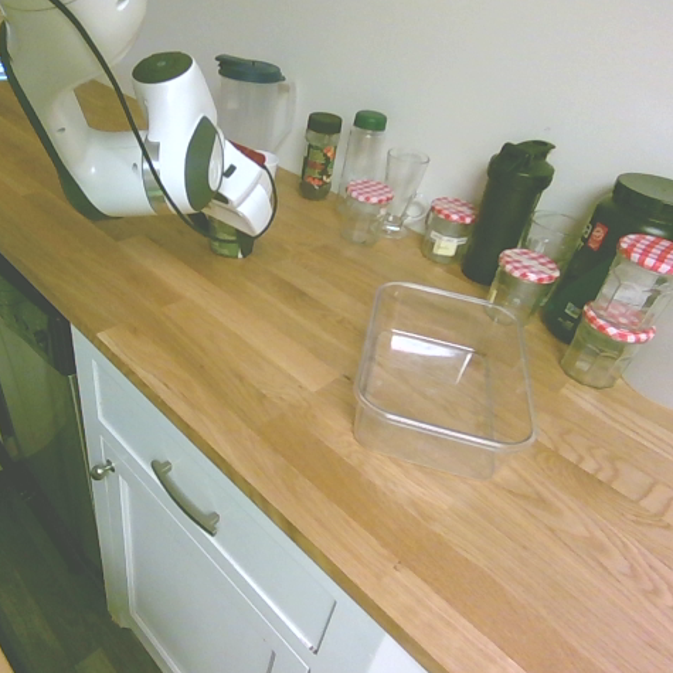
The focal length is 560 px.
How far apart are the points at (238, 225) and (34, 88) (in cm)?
35.2
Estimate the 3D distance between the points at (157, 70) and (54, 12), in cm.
21.9
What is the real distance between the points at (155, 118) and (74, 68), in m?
0.156
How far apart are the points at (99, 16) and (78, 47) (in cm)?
3.0
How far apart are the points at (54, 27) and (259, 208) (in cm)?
38.1
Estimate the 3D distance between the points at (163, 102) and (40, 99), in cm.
13.4
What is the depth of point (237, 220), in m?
0.786
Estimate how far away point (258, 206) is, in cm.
74.8
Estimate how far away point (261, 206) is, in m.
0.752
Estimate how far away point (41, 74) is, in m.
0.470
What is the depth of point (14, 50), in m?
0.455
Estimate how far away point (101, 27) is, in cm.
41.8
